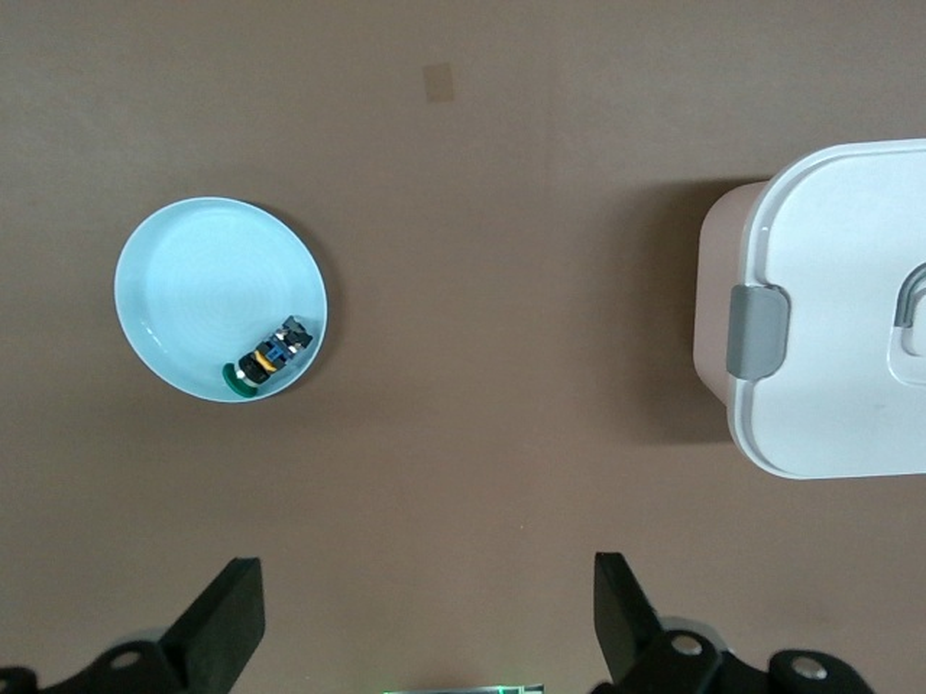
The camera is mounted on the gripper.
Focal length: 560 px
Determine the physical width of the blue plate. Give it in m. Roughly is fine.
Approximately 0.18 metres
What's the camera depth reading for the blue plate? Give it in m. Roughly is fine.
Approximately 0.50 metres
